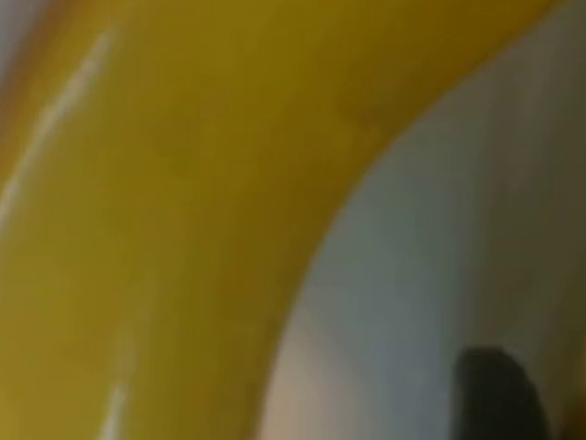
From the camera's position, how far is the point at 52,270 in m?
0.10

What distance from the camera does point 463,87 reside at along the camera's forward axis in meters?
0.12

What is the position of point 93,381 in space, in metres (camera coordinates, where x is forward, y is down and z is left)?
(0.105, 0.015, 0.019)

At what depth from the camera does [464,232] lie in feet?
0.41

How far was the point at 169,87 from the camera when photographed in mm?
98

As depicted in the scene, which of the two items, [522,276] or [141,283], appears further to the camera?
[522,276]

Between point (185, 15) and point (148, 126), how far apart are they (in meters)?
0.01

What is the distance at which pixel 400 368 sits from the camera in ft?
0.43

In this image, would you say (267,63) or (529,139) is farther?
(529,139)

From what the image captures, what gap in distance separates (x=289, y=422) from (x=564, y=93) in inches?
2.02

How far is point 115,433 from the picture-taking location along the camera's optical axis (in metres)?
0.11

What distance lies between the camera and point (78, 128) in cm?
10.0

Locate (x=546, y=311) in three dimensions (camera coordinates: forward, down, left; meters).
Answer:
(0.127, 0.010, -0.029)

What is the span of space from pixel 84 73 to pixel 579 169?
56 millimetres

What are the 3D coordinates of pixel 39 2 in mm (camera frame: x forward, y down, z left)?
(126, -25, 29)

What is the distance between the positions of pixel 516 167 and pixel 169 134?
0.04m

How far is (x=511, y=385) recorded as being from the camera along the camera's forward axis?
10.5 cm

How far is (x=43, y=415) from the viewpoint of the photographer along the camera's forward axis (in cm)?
10.7

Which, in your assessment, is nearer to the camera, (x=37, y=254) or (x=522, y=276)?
(x=37, y=254)
